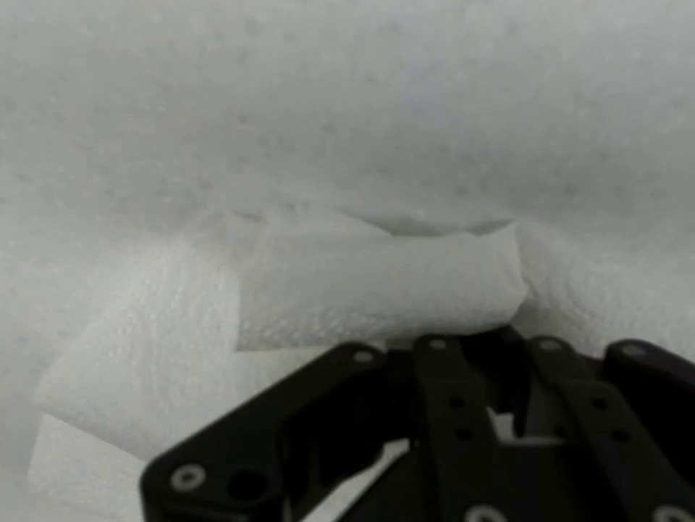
**Question:** The point at (519, 296) and the point at (618, 221): distance (centimeters)?
**Answer:** It comes to 3.6 cm.

**Question:** From the camera, how far is the point at (472, 32) (centimeters)?
**Answer:** It's roughly 12.3 cm from the lens.

**Question:** Is the point at (618, 221) less than 26 cm from the camera?
**Answer:** yes

